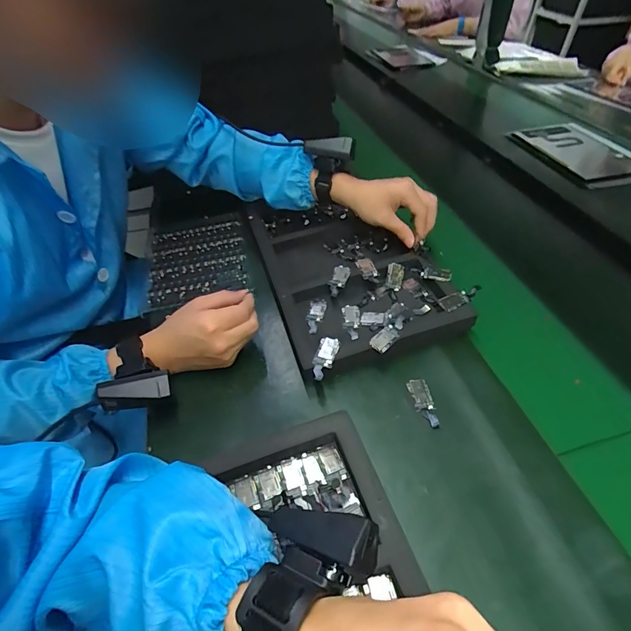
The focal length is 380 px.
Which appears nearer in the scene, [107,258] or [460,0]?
[107,258]

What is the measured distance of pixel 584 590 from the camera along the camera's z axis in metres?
0.30

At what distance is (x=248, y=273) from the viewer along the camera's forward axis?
1.927ft

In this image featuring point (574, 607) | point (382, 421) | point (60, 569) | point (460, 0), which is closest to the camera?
point (60, 569)

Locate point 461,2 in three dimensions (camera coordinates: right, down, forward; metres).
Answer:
(0.728, -1.563, 1.905)

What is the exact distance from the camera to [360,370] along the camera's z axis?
42.9 centimetres

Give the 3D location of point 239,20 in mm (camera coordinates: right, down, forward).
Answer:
(-110, -424, 550)

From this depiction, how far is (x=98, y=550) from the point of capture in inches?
9.41

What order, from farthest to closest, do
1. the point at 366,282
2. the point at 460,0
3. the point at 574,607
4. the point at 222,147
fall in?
the point at 460,0, the point at 222,147, the point at 366,282, the point at 574,607

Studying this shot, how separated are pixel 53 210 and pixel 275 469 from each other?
0.37m

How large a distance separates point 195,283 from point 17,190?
244mm

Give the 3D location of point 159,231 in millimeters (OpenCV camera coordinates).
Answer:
(-271, -147, 664)

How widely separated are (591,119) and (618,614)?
1.49m

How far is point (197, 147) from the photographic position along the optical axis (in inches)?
22.66

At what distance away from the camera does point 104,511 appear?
25.3 centimetres

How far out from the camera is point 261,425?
0.41 meters

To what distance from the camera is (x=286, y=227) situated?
0.66 meters

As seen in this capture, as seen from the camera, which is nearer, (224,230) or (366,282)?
(366,282)

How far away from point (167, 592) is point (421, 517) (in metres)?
0.23

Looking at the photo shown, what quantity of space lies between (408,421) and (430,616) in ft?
0.75

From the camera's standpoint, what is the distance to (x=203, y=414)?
43.9 centimetres

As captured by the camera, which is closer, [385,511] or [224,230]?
[385,511]

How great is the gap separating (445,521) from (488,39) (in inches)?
59.43
